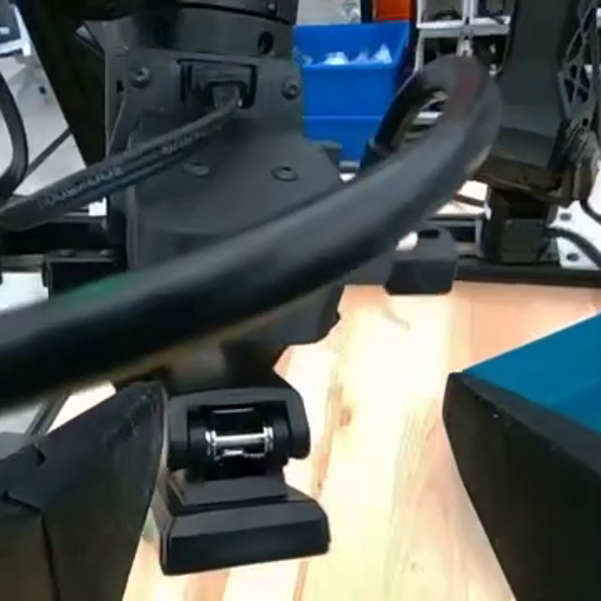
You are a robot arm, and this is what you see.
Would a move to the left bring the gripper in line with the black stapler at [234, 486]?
Yes.
